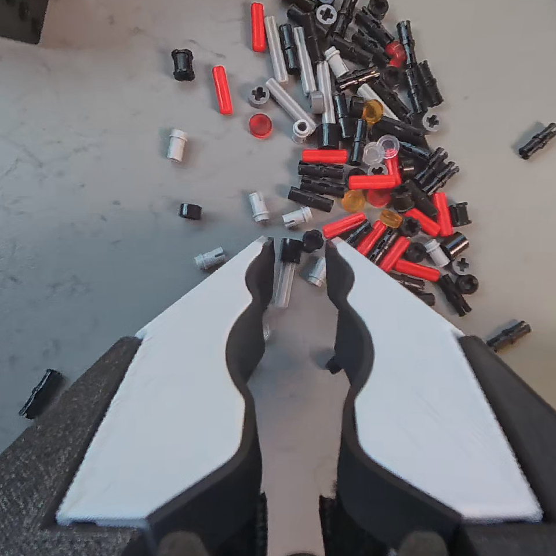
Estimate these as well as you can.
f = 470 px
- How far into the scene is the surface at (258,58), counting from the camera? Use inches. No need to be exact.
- The surface at (258,58) sits about 7 inches away.
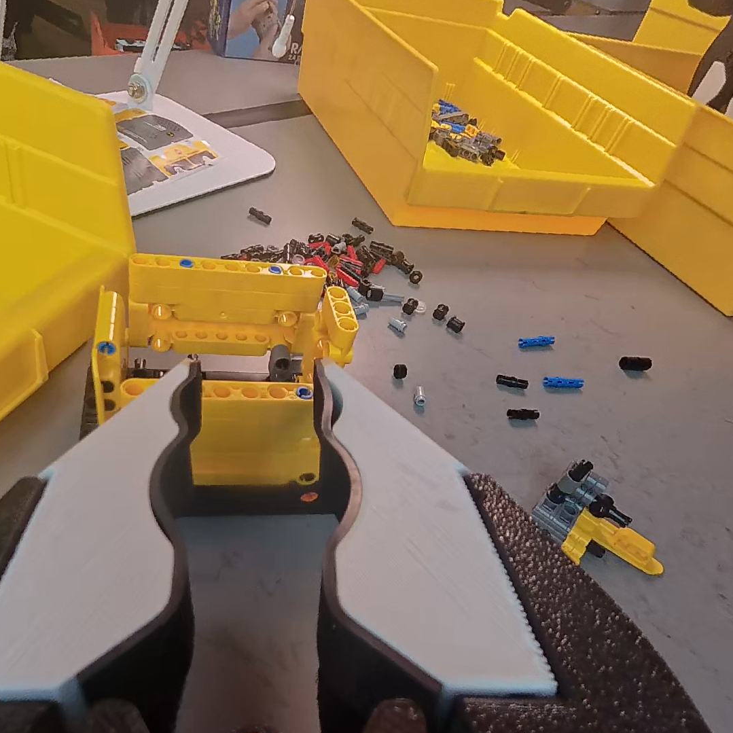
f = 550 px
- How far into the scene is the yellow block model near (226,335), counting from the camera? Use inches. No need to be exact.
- The yellow block model near (226,335) sits about 8 inches away.
